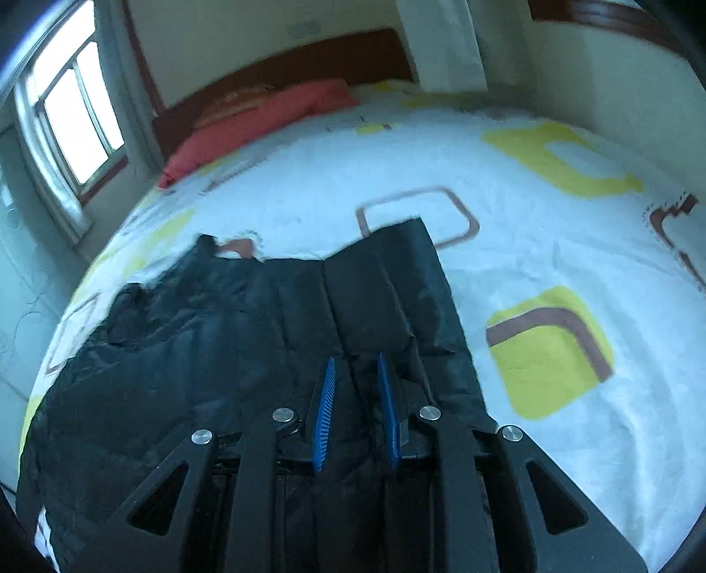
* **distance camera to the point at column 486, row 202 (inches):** 9.8
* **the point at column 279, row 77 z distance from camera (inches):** 39.6
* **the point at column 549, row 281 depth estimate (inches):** 6.7
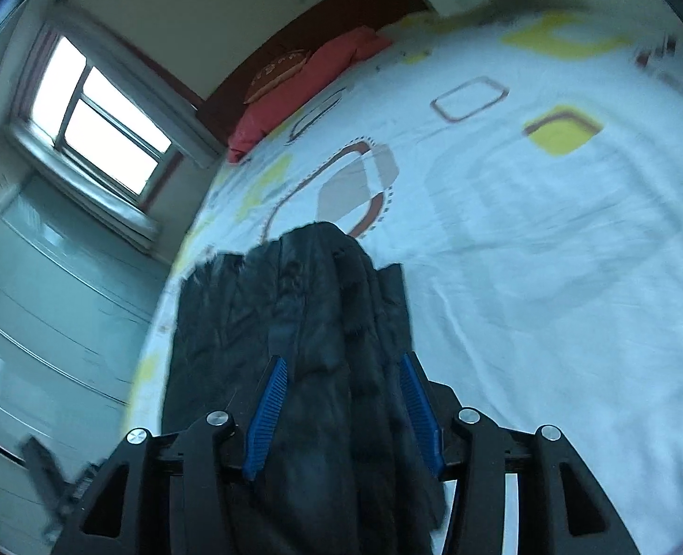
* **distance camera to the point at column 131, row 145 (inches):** 62.1
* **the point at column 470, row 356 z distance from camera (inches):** 6.4
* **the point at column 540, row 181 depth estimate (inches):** 7.2
